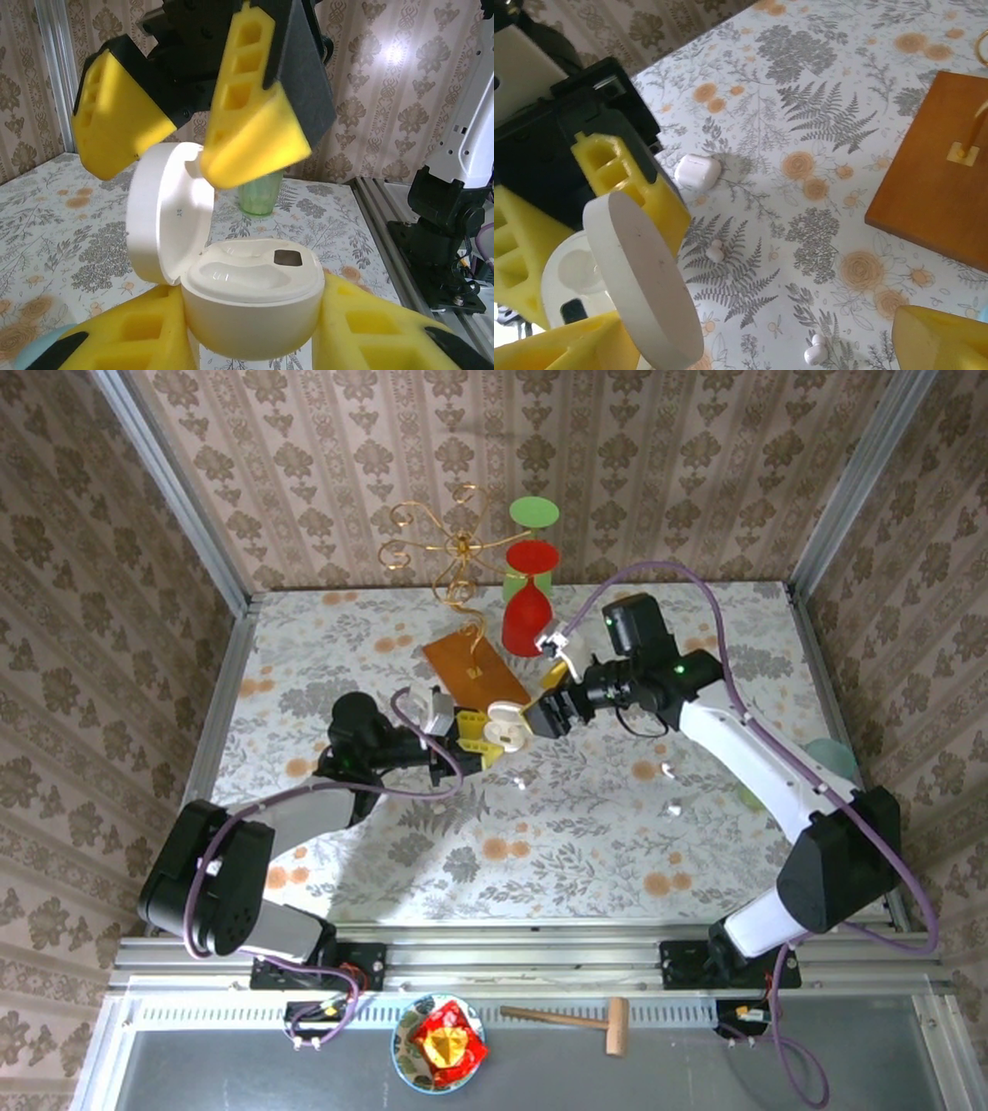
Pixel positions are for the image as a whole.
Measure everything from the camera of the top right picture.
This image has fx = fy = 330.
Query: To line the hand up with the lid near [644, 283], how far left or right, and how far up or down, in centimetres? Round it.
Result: left: 3 cm; up: 1 cm
